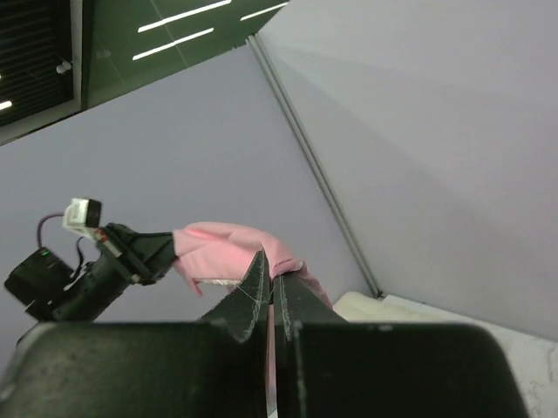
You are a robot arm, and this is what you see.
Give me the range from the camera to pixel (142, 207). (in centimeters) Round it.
About 85 centimeters from the camera.

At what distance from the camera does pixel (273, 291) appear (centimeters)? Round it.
It's roughly 10 centimeters from the lens.

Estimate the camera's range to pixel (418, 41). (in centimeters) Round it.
Approximately 64 centimeters.

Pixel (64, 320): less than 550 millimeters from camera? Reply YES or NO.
YES

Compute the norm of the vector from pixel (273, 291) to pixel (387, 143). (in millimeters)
It's about 799 millimeters.

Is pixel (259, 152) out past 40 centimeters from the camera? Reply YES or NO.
YES

